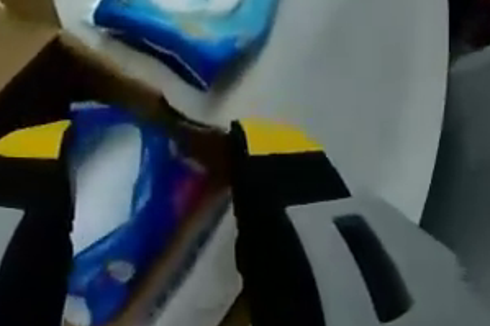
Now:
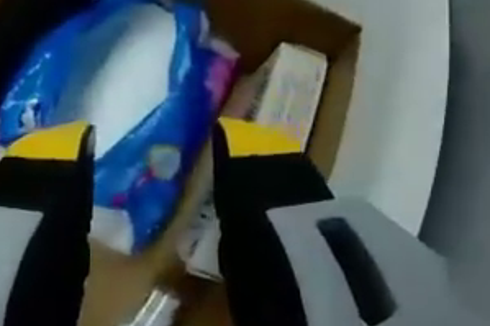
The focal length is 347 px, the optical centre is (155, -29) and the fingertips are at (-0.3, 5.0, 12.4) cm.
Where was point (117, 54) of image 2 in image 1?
[84, 174]
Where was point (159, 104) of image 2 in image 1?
[118, 227]
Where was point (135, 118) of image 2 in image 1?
[95, 236]
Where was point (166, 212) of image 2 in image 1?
[118, 307]
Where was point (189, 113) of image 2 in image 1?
[144, 236]
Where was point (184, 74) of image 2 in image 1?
[143, 205]
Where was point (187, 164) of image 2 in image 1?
[139, 274]
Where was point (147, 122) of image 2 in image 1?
[105, 240]
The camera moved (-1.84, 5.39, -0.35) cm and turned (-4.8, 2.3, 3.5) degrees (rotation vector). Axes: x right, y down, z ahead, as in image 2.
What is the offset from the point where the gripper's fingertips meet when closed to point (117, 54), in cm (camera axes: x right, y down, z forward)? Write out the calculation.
In image 1: (84, 174)
Lens distortion: too large to triangulate
Depth ~ 16.4 cm
Right of the camera = (x - centre x) * depth / focal length = (117 - 155) * 16.4 / 347 = -1.8 cm
Down from the camera = (y - centre y) * depth / focal length = (54 - (-29)) * 16.4 / 347 = 3.9 cm
Offset = (right, down, depth) - fingertips = (-1.8, 3.9, 16.4) - (-0.3, 5.0, 12.4) = (-1.5, -1.1, 4.0) cm
Between the fingers? no
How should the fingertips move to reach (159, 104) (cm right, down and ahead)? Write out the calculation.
In image 1: (118, 227)
Lens distortion: too large to triangulate
Depth ~ 14.7 cm
Right of the camera ~ 0.2 cm
Down from the camera ~ 5.9 cm
Offset = (right, down, depth) - fingertips = (0.2, 5.9, 14.7) - (-0.3, 5.0, 12.4) = (0.5, 0.9, 2.3) cm
Between the fingers? no
